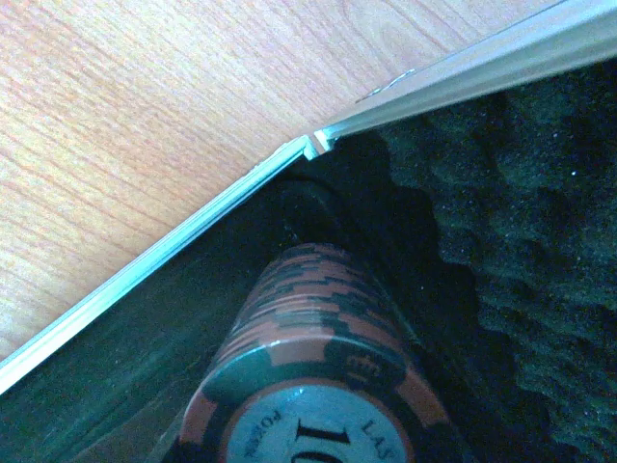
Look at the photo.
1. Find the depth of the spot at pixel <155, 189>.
Close to 0.136 meters.
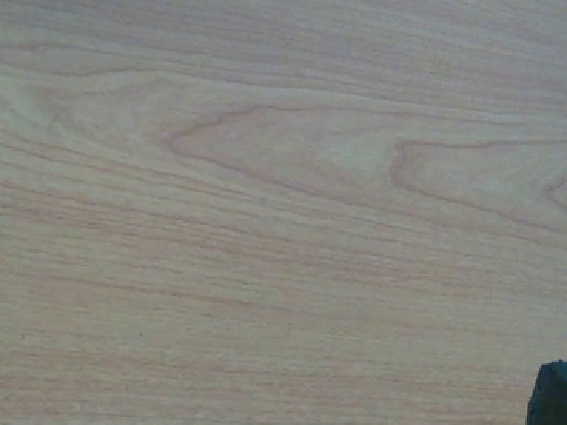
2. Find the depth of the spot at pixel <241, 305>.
Close to 0.249 meters.
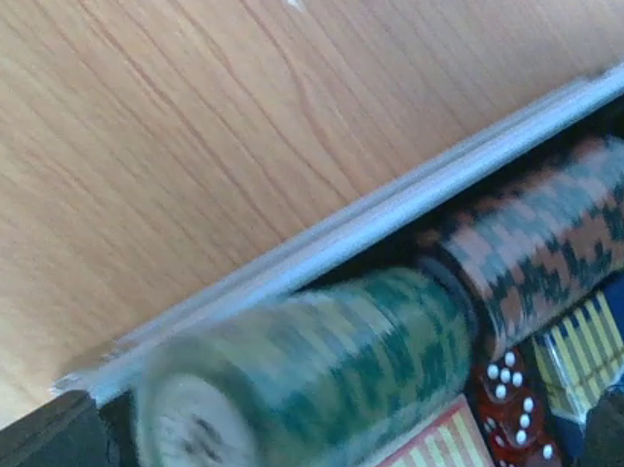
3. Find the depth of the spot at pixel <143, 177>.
Close to 0.153 meters.
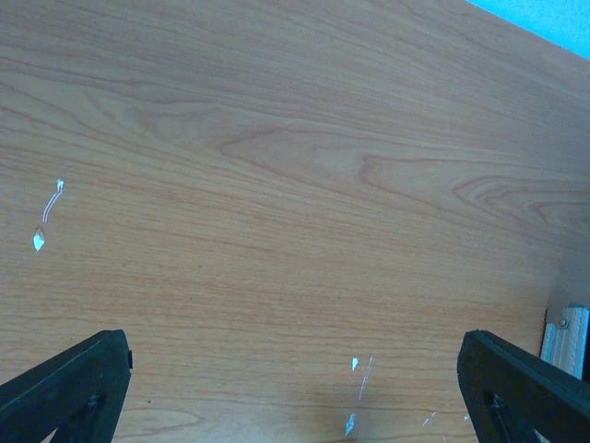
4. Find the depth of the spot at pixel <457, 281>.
Close to 0.291 meters.
